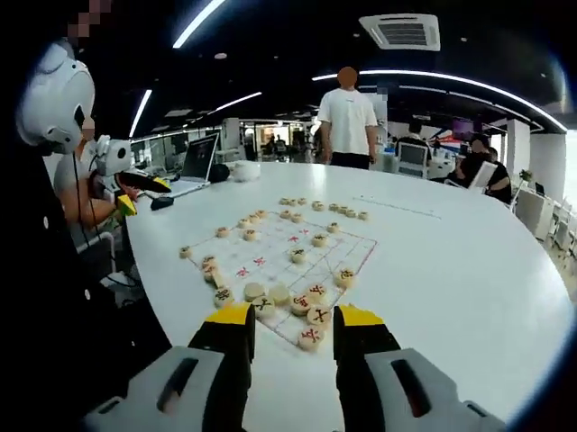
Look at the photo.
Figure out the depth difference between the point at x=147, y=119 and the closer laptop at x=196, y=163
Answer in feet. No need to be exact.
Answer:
11 feet.
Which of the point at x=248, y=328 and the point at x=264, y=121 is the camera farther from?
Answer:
The point at x=264, y=121.
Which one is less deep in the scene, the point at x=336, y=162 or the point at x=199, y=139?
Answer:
The point at x=199, y=139.
